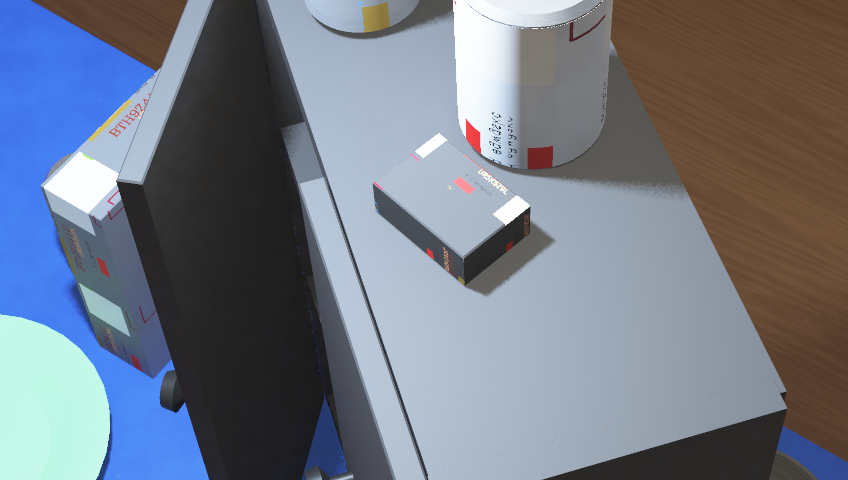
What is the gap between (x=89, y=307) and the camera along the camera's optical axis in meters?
1.343

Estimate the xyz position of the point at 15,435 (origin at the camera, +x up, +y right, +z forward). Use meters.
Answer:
(-0.157, -0.328, 1.344)

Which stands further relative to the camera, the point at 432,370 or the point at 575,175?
the point at 575,175

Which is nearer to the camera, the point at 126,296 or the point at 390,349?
the point at 390,349

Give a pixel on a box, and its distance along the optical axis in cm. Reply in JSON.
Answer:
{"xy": [452, 208], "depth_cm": 78.7}

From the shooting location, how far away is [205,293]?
97.3 centimetres

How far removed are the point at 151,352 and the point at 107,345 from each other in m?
0.053

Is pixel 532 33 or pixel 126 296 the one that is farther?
pixel 126 296

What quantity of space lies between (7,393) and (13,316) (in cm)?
6.6

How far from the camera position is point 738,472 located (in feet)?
2.558

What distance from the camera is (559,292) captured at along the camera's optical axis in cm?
78.5

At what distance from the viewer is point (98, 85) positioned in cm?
156.8

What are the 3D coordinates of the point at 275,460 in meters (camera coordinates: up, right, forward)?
(-0.160, -0.108, 1.211)

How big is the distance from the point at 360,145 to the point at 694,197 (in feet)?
5.360

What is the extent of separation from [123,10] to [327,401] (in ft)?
4.897

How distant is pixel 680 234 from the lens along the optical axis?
801 mm

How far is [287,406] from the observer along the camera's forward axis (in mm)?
1225

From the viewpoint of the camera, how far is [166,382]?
1.054 metres
